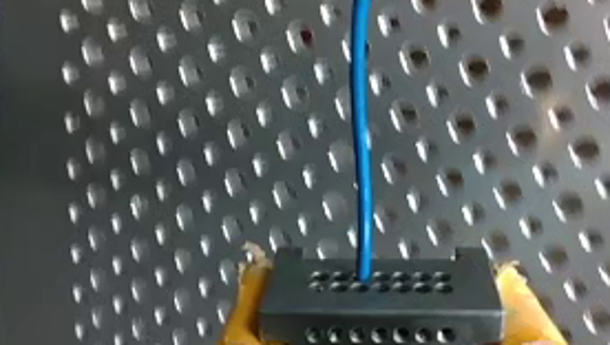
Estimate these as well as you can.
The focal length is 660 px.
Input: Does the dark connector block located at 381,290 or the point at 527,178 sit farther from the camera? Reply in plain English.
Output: The point at 527,178.
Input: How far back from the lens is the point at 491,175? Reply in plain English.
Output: Depth: 22.2cm.
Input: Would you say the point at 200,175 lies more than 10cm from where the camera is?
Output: Yep
